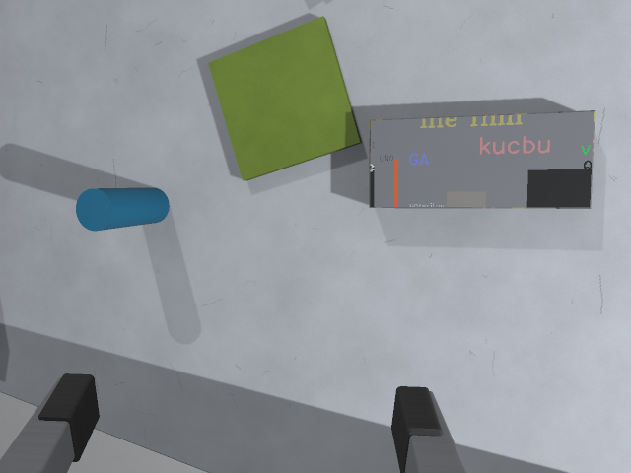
whether the box seen at (483, 162) is farther from the viewer than the surface at (266, 357)
Format: JSON
Answer: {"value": false}
How far away from the viewer does the surface at (196, 121) sit? [mm] Format: JSON
Answer: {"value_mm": 428}
Report the point-to-point distance between the tile seen at (285, 101) and the surface at (480, 254). [mm] Format: JSON
Answer: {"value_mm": 170}
Work out how far the tile seen at (285, 101) is from the camera's viewpoint. [mm] Format: JSON
Answer: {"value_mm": 401}
depth from camera for the cylinder seen at (120, 207)
[mm] Format: JSON
Answer: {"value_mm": 373}
what depth is the surface at (480, 254) at
[mm] Format: JSON
Answer: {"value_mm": 390}
Is the surface at (312, 99) less than 200 mm away from where the picture was taken? Format: JSON
Answer: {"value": false}
